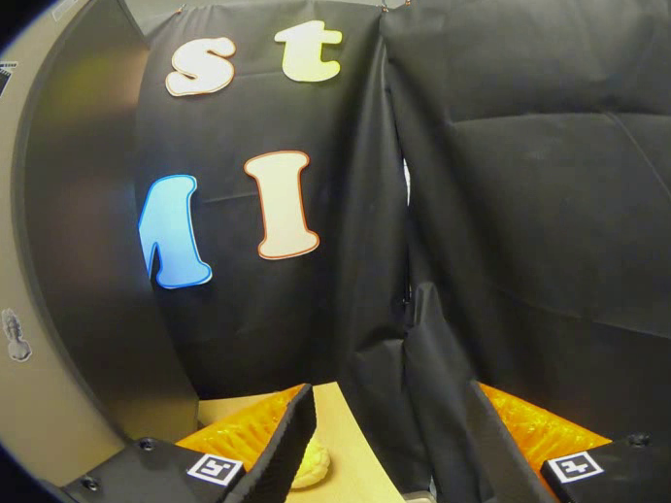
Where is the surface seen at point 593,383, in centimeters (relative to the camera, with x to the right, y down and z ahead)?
(42.9, 26.0, 34.8)

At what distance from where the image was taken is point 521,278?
1.629ft

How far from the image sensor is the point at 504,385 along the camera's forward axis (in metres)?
0.577

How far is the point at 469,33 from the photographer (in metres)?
0.491

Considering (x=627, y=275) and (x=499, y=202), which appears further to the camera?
(x=499, y=202)

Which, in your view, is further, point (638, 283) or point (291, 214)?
point (291, 214)

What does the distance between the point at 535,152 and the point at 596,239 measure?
199 mm

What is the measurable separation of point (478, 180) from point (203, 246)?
2.171 ft

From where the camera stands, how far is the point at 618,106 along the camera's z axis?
0.264m

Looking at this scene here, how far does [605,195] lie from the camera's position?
12.69 inches

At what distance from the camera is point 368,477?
1.481 feet

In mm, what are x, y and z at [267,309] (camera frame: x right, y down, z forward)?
(-187, 174, 815)

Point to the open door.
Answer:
(83, 233)

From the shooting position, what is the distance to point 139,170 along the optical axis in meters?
0.660

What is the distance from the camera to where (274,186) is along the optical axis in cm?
78.7

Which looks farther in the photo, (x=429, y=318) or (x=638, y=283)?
(x=429, y=318)

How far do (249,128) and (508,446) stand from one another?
855 millimetres

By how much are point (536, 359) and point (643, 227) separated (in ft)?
1.157
